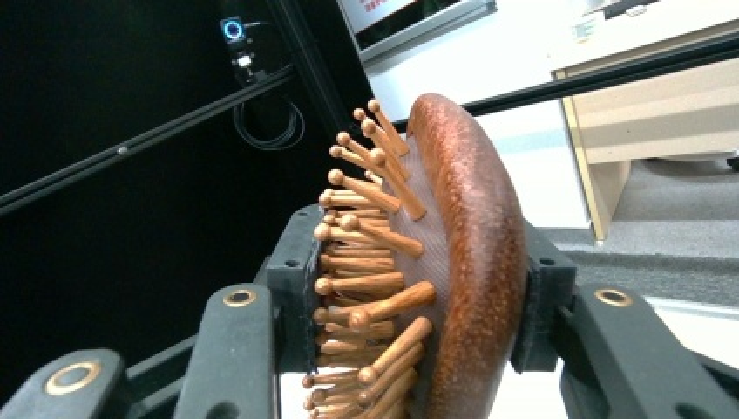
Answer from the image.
Comparing how far the surface at column 481, row 365 and the surface at column 366, row 290 are from the camera, the nearer is the surface at column 481, row 365.
Of the surface at column 480, row 18 and the surface at column 481, row 123, nearest the camera position is the surface at column 480, row 18.
The surface at column 481, row 123 lies at a distance from the surface at column 366, row 290 of about 1.4 metres.
Checking the surface at column 640, row 343 against the surface at column 220, row 18, the one with less depth is the surface at column 640, row 343.
By my estimate, the surface at column 211, row 173 is 1.3 metres from the camera.
Between the surface at column 220, row 18 and the surface at column 640, row 343, the distance is 1.5 metres.
